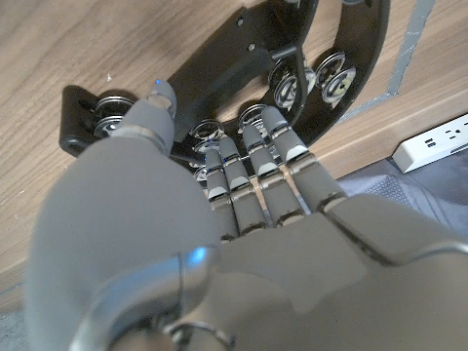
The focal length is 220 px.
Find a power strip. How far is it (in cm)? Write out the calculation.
Location: (461, 133)
Edge pixels: (439, 125), (451, 154)
Span in the image = √((451 − 439)² + (154 − 125)²) = 31 px
Physical span ≈ 6.0 cm
Distance = focal length × physical span / span in the image = 220 × 6.0 / 31 = 42.6 cm
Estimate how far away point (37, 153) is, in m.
0.205
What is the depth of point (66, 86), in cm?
15.8
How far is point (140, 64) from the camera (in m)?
0.160
